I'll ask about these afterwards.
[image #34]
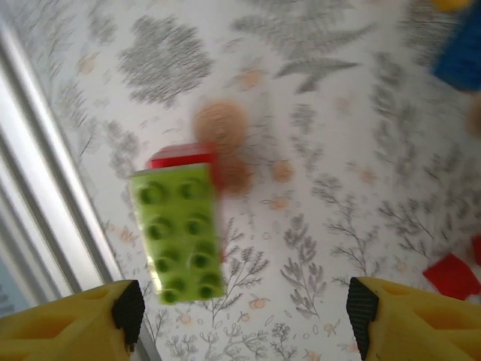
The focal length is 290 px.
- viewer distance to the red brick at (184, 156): 14.8 cm
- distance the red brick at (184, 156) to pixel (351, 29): 15.1 cm
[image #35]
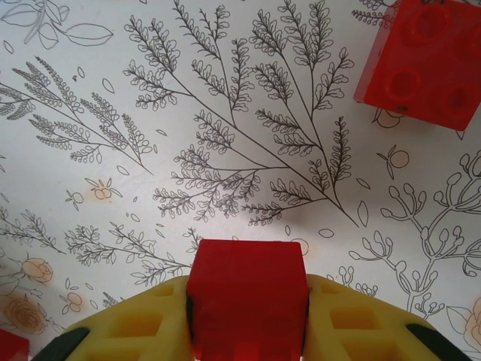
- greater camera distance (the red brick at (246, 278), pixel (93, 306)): pixel (93, 306)
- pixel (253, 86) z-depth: 11.3 cm
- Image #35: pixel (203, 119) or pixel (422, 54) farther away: pixel (203, 119)
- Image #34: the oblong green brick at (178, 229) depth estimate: 12.7 cm
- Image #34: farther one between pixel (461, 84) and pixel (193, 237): pixel (461, 84)
